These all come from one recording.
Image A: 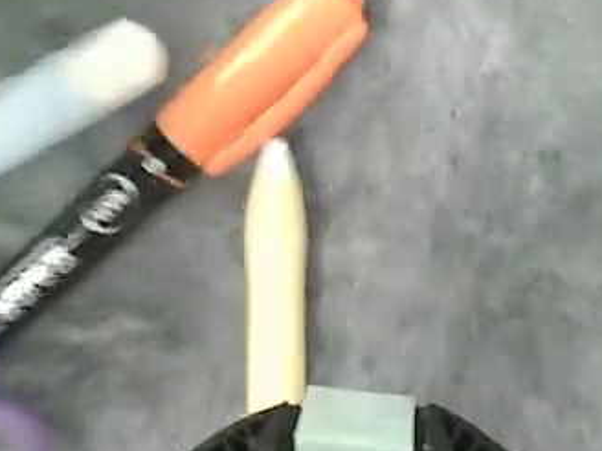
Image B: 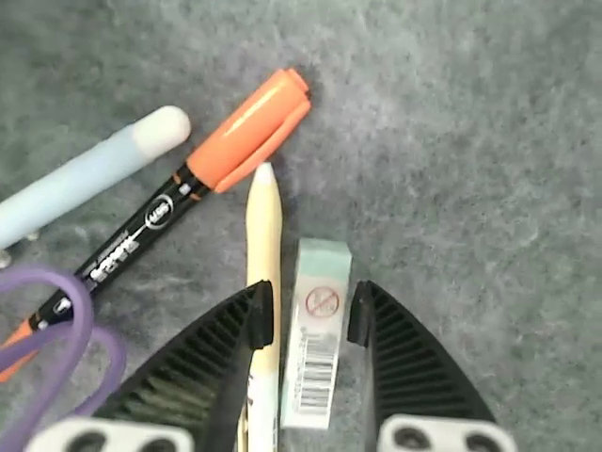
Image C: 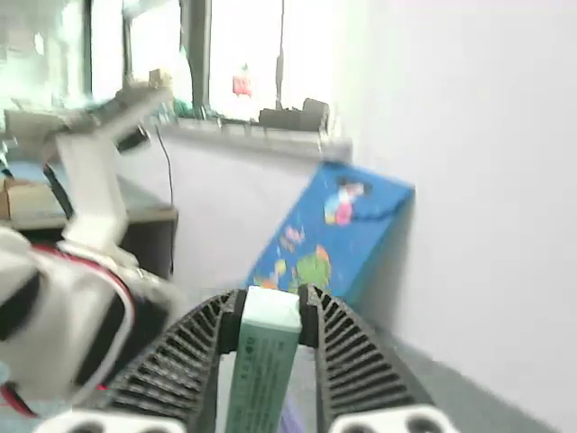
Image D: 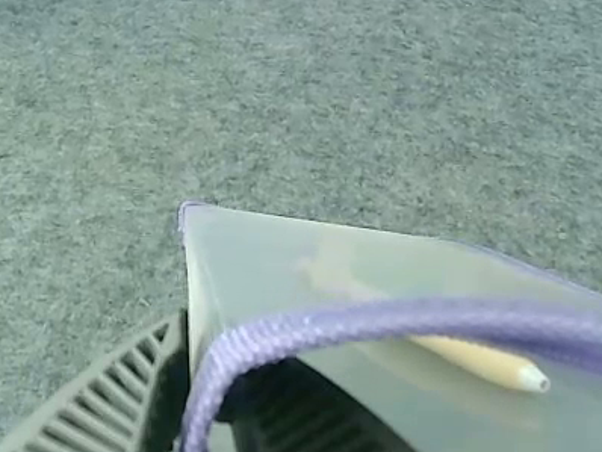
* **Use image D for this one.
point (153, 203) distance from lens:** 0.312 m
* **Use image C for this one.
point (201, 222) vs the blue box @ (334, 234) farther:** point (201, 222)
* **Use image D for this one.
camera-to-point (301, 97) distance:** 0.364 m
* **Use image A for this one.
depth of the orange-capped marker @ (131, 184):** 0.150 m
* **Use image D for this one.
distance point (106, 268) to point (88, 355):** 0.041 m
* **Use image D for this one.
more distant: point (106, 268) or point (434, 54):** point (434, 54)
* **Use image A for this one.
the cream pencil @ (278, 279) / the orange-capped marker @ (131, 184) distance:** 0.030 m
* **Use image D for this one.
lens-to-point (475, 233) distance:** 0.327 m
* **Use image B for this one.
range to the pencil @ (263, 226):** 0.127 m
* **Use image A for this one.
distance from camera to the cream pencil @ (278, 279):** 0.151 m
